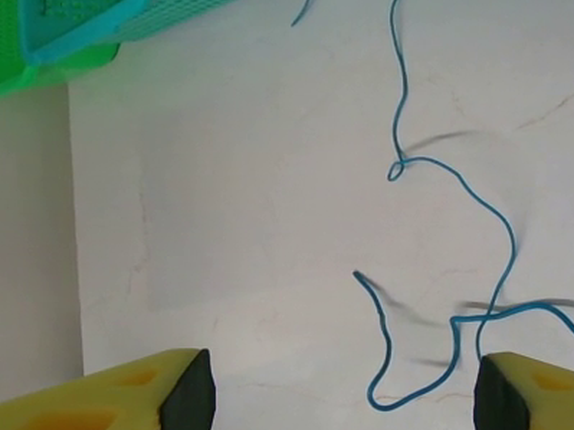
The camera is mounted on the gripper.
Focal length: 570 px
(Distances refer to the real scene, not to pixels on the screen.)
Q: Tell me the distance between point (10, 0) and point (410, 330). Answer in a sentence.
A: The vector from point (10, 0) to point (410, 330) has a length of 67.8 cm.
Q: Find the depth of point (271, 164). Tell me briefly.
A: In camera coordinates, point (271, 164) has a depth of 42.4 cm.
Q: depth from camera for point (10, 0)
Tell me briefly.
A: From the lens, point (10, 0) is about 73.4 cm away.
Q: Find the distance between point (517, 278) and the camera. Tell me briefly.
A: The depth of point (517, 278) is 27.5 cm.
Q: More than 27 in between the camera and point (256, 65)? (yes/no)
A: no
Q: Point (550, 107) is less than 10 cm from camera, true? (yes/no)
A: no
